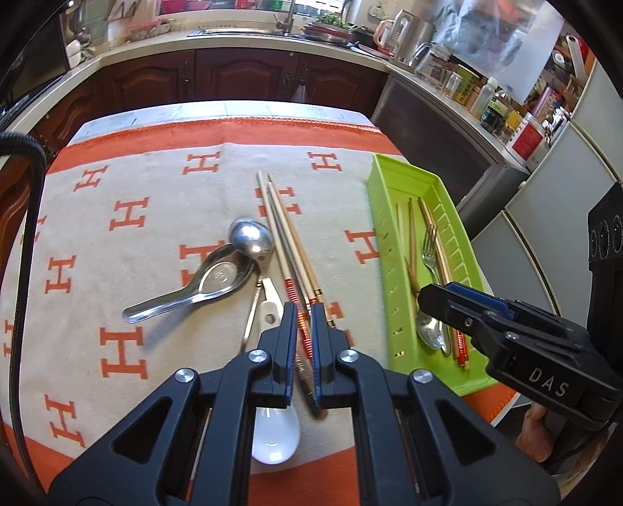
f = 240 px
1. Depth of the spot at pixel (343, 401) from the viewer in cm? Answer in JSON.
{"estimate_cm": 6.6}
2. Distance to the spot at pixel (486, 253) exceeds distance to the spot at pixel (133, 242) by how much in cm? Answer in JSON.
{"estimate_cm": 34.1}
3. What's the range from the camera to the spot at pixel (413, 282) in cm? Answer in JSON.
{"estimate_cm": 23.5}
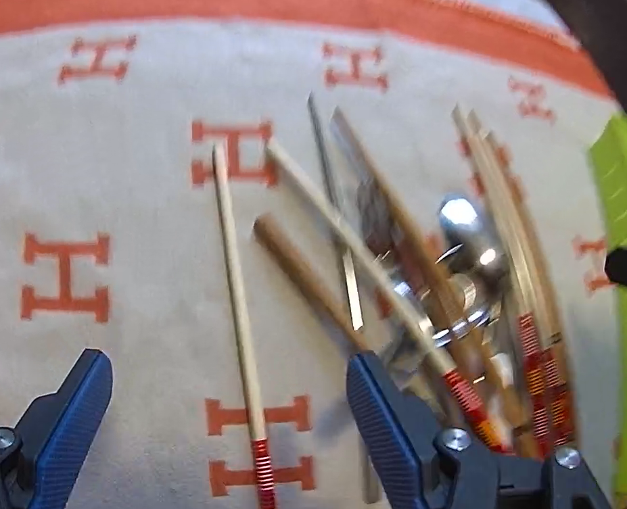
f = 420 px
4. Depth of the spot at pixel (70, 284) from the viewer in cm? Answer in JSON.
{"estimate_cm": 16.9}
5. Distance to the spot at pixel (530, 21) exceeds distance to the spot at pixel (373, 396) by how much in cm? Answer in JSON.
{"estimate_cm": 29.6}
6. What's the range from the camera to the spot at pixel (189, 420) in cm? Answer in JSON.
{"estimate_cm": 16.3}
